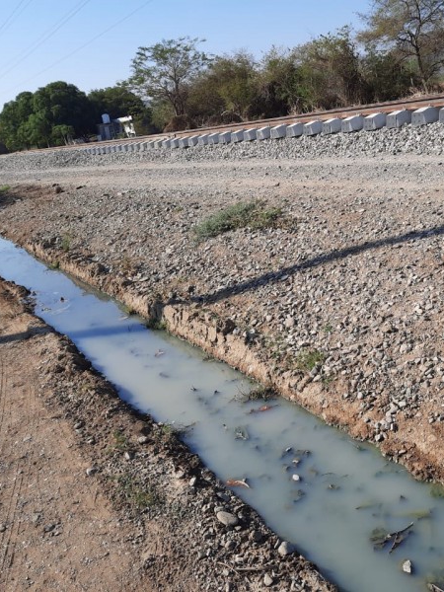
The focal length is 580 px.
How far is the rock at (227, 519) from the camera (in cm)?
477.0
